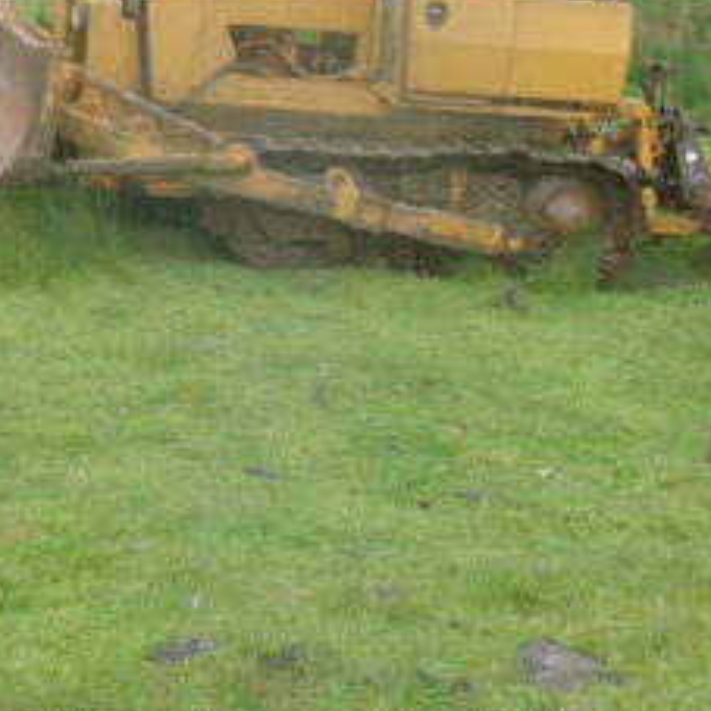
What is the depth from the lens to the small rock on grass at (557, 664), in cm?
474.2
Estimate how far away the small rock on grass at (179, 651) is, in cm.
464.1
